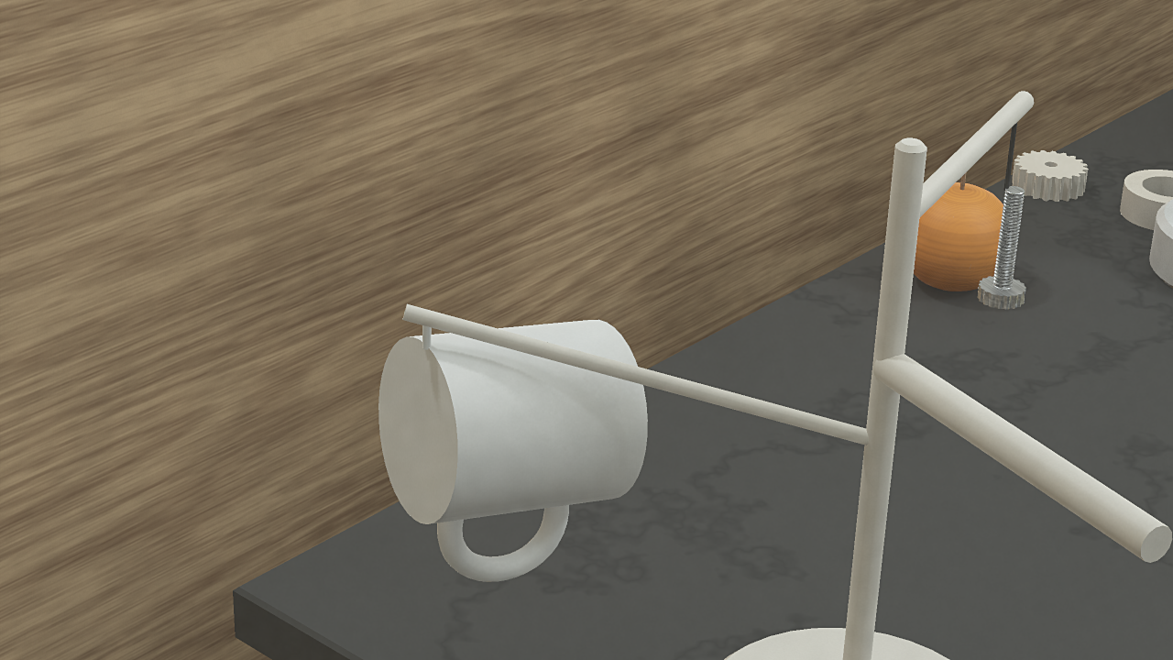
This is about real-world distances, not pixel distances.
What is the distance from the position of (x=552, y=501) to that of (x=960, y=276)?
1.541 ft

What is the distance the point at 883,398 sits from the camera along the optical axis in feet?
2.676

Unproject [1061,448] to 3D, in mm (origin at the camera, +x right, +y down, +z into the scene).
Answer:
(239, 60, 1111)

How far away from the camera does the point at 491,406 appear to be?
0.806 m

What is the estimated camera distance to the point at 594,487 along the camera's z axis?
0.840 metres

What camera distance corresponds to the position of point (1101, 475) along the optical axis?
108.9 centimetres

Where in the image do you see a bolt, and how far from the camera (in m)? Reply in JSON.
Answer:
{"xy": [1003, 281], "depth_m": 0.899}

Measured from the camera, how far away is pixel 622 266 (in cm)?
144.5

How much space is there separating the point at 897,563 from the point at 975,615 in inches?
1.97

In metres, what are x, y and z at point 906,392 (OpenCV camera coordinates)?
(0.116, 0.023, 0.797)

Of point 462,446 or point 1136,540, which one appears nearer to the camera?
point 1136,540

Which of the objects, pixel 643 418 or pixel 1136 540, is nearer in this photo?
pixel 1136 540

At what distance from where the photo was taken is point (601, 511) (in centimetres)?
104.5

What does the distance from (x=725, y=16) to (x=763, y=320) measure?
293mm

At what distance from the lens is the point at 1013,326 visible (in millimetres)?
1230

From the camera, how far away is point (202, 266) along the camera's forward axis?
3.787ft

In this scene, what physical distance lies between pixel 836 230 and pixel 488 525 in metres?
0.673

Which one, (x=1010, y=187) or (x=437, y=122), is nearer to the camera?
(x=1010, y=187)
